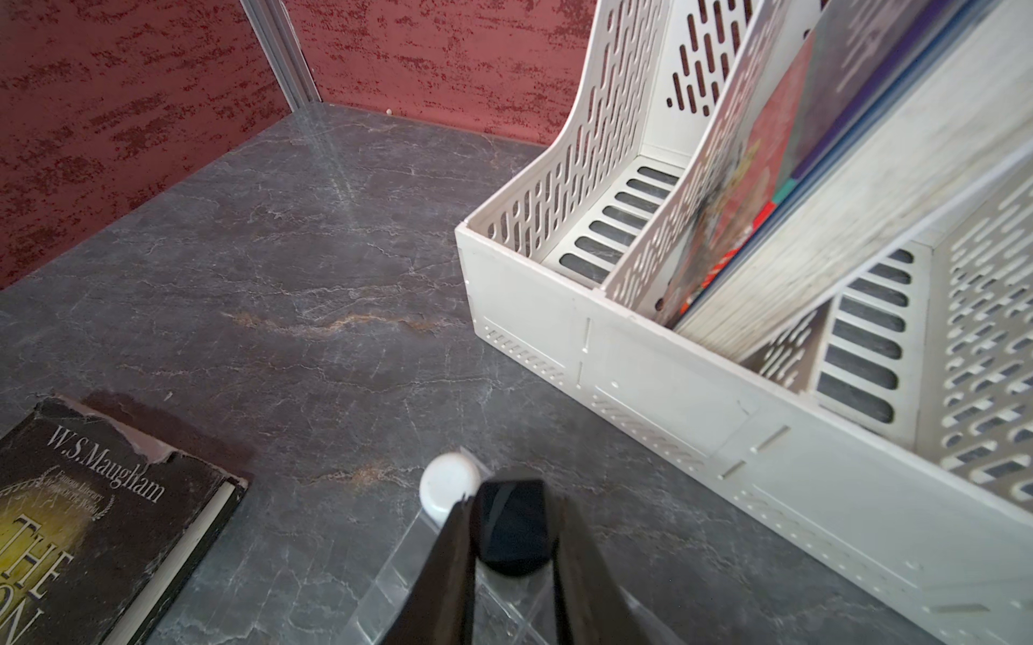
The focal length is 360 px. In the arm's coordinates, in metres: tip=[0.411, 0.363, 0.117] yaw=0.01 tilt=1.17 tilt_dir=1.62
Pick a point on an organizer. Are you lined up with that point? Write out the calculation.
Organizer: at (920, 527)
Where the gripper would land if lowered vertically: (511, 521)
Gap right in the image: about 0.134 m
Gap up in the image: about 0.007 m
Image right, in the arm's axes = (cos(yaw), sin(yaw)) = (cos(0.01), sin(0.01)) = (1.000, 0.010)
Image up, in the arm's axes = (-sin(yaw), cos(yaw)) = (-0.010, 1.000)
Move = gap right * image right + gap up * image up = 0.134 * (1.000, 0.010) + 0.007 * (-0.010, 1.000) = (0.134, 0.008) m
New position = tip + move = (0.411, 0.363) + (0.134, 0.008) = (0.545, 0.371) m
Distance to move = sqrt(0.134^2 + 0.008^2) = 0.134 m
Lined up (within 0.02 m)? 0.134 >= 0.02, so no
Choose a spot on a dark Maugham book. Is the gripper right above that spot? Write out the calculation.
Dark Maugham book: at (116, 509)
Where the gripper would land if lowered vertically: (511, 521)
Gap right in the image: about -0.205 m
Gap up in the image: about 0.023 m
Image right, in the arm's axes = (cos(yaw), sin(yaw)) = (cos(0.01), sin(0.01)) = (1.000, 0.010)
Image up, in the arm's axes = (-sin(yaw), cos(yaw)) = (-0.010, 1.000)
Move = gap right * image right + gap up * image up = -0.205 * (1.000, 0.010) + 0.023 * (-0.010, 1.000) = (-0.205, 0.021) m
New position = tip + move = (0.411, 0.363) + (-0.205, 0.021) = (0.206, 0.384) m
Distance to move = sqrt((-0.205)^2 + 0.021^2) = 0.206 m
Lined up (within 0.02 m)? 0.206 >= 0.02, so no
